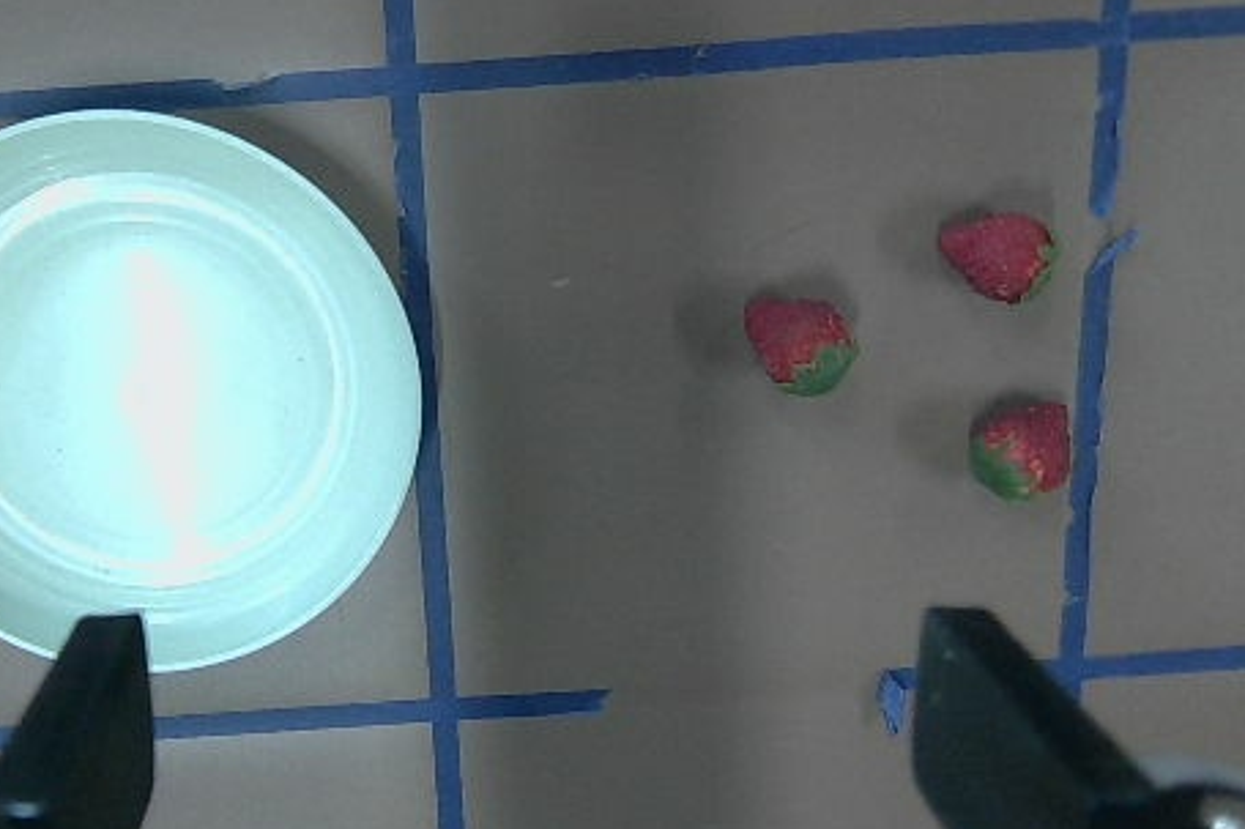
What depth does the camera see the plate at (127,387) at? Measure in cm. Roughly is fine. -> 45
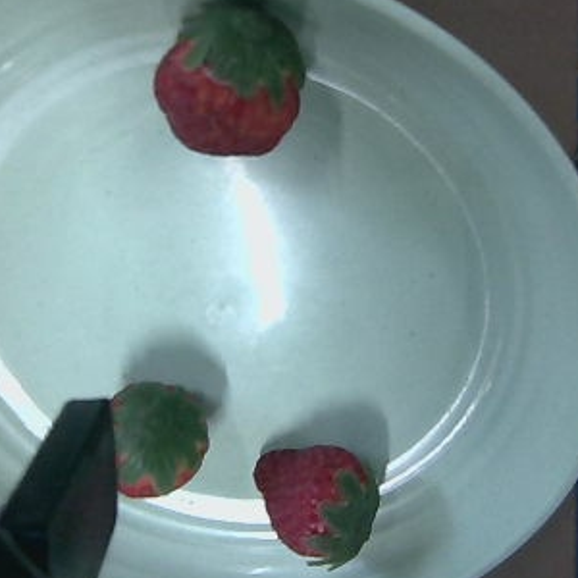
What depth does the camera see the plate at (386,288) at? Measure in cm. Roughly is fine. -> 23
